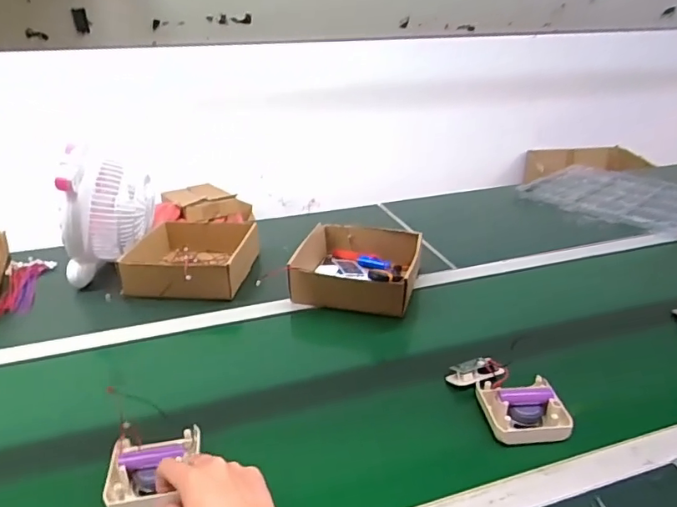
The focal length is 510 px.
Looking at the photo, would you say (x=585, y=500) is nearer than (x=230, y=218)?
Yes

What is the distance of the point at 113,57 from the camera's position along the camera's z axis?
224.2 centimetres

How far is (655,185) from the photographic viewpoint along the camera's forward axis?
126.9 cm

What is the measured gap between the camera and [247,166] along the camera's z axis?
2471mm

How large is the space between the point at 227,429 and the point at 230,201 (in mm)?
1559

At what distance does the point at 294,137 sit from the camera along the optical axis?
2.484 meters

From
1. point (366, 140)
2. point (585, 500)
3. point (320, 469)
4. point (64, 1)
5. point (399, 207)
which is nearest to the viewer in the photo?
point (64, 1)

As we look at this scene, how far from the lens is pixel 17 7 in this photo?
0.253 meters

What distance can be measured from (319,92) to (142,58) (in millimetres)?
806

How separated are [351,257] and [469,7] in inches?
27.74

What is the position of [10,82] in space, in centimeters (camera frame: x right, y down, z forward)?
(-138.9, -72.3, 215.4)

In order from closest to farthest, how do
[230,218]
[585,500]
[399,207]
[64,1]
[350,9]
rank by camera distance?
[64,1] < [350,9] < [585,500] < [399,207] < [230,218]

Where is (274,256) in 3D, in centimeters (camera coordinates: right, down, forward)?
(-13.2, 0.6, 104.6)

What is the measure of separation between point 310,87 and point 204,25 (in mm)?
2232

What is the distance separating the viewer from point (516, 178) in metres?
2.556

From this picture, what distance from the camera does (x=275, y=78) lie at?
2.380 m

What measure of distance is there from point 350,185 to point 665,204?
1.546 m

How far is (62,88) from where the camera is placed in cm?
222.8

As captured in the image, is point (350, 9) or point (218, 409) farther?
point (218, 409)

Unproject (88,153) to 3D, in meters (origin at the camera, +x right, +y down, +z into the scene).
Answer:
(-0.418, -0.167, 0.853)

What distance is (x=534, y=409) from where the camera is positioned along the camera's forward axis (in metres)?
0.601

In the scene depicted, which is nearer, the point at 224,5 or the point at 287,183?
the point at 224,5

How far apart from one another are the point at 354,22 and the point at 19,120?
2.397 m
